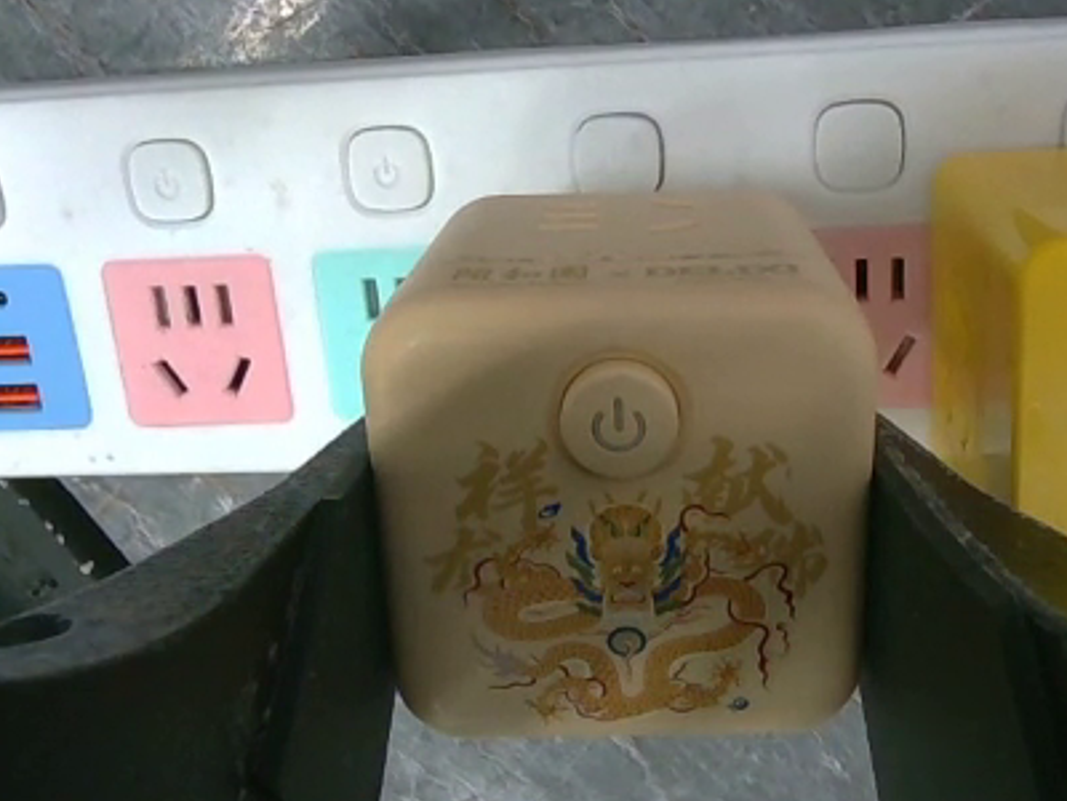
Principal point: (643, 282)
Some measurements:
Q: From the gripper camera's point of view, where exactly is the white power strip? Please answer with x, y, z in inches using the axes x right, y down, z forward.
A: (-4.0, -0.1, 7.8)
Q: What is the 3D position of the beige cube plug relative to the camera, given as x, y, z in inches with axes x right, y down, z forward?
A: (-0.1, 0.4, 4.3)
